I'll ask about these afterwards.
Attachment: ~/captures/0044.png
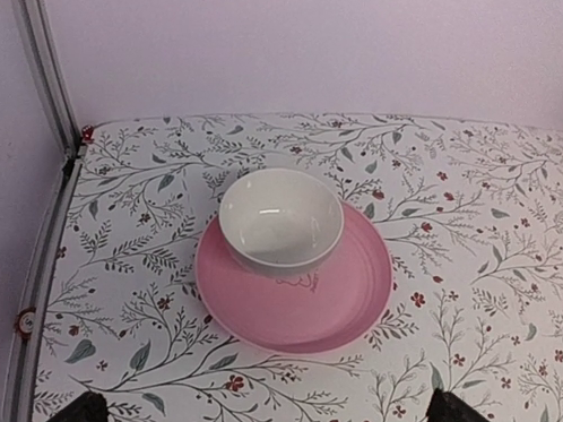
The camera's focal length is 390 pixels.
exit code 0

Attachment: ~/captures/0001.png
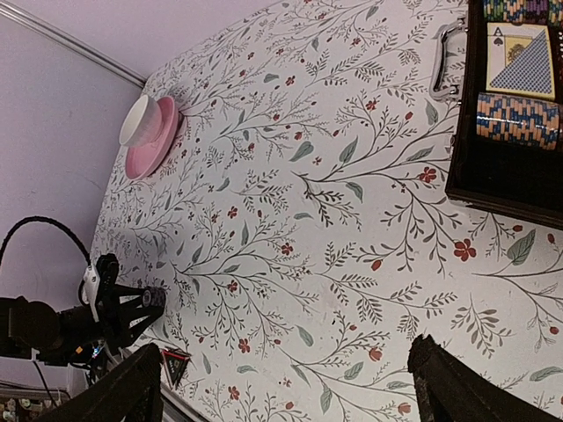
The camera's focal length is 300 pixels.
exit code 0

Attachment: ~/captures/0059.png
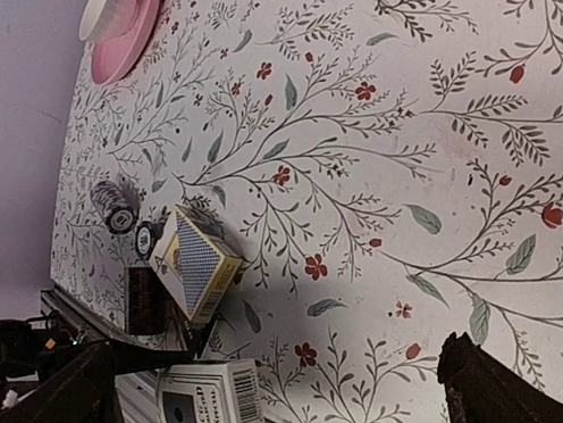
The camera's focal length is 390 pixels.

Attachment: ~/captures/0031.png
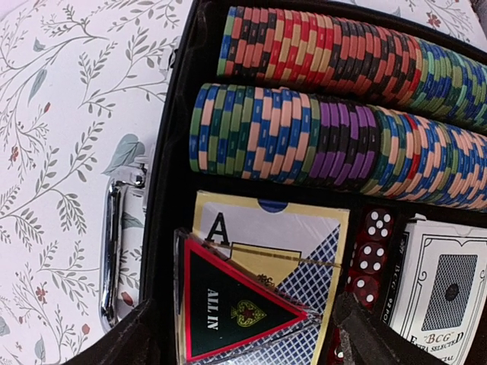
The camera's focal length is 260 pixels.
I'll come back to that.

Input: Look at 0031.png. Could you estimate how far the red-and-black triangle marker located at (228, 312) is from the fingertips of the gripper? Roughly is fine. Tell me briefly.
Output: I estimate 1 cm.
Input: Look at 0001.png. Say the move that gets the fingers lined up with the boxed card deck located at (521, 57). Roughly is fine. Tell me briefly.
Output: I'd say 21 cm to the right and 13 cm up.
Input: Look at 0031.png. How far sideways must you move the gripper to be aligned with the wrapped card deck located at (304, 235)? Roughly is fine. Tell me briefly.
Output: My estimate is 2 cm to the right.
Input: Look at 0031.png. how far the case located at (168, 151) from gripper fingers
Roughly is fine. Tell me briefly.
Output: 7 cm from the fingertips.
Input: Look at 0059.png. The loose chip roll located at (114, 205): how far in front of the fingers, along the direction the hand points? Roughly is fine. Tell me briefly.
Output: 29 cm forward.
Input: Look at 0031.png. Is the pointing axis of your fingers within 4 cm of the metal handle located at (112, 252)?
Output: no
